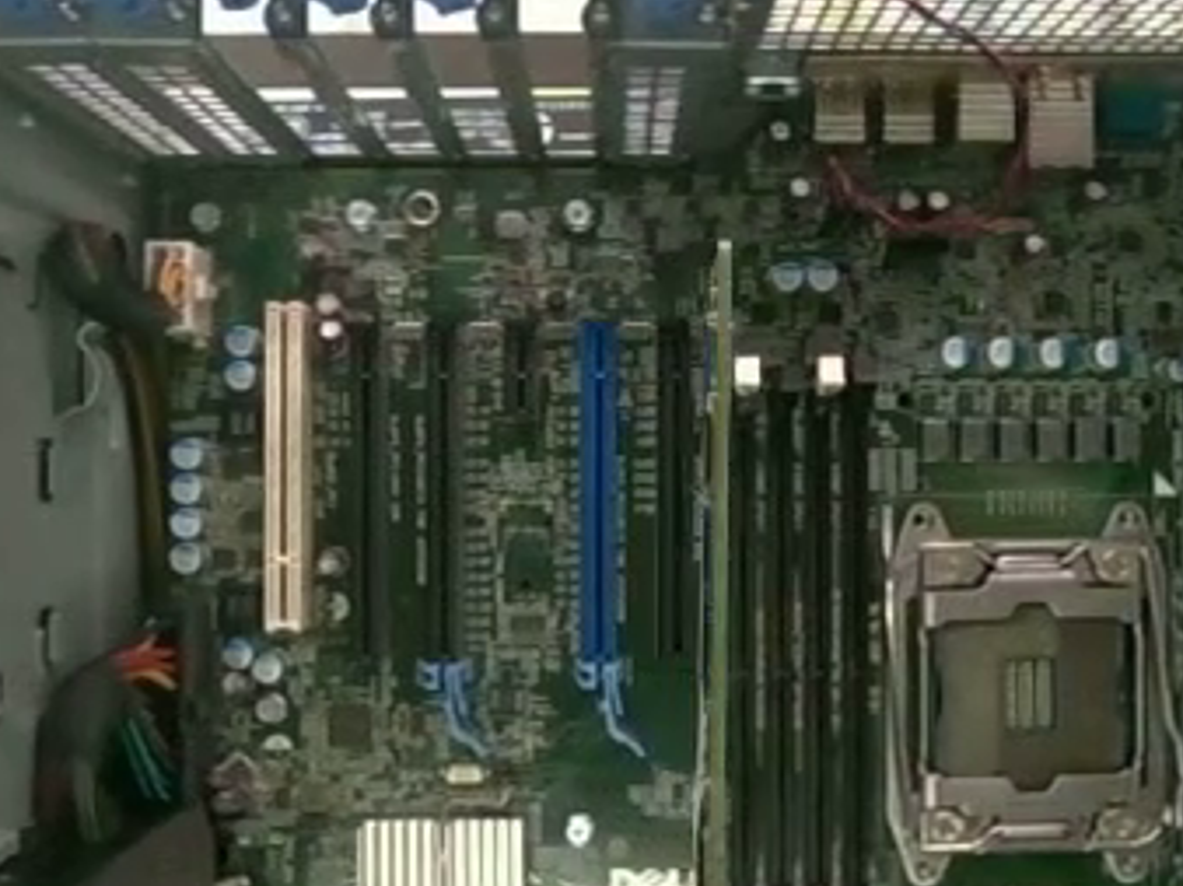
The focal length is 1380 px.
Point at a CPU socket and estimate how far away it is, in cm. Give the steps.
Pixel: (1034, 681)
Opposite edges: (1031, 542), (1036, 850)
Size in the image = √((1036 − 1031)² + (850 − 542)²) = 308 px
Actual size ≈ 8.2 cm
Distance from the camera = focal length × actual size ÷ size in the image = 1380 × 8.2 ÷ 308 = 36.7 cm
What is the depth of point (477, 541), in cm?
37.0
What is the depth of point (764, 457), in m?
0.370
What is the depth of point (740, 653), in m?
0.369
